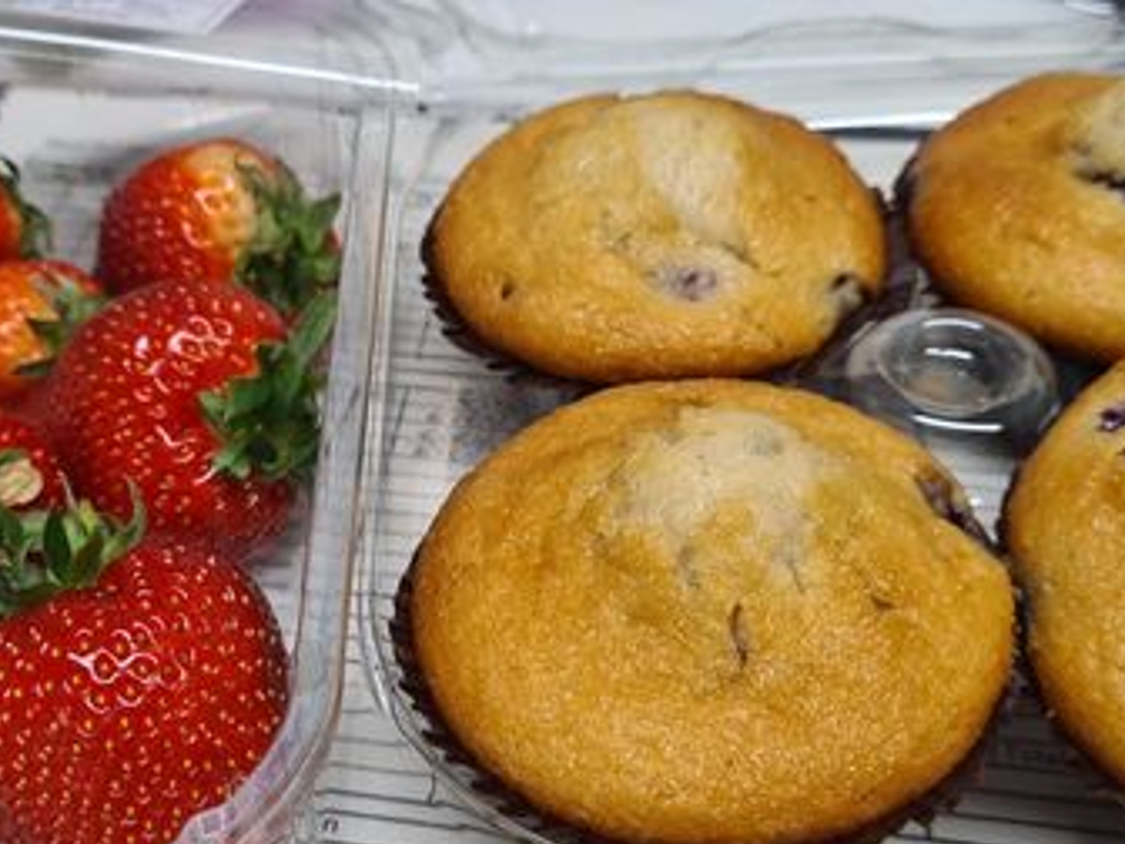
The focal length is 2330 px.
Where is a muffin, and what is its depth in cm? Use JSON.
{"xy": [711, 627], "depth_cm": 30.2}
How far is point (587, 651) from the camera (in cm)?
30.5
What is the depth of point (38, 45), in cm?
41.8
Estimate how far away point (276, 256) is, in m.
0.380
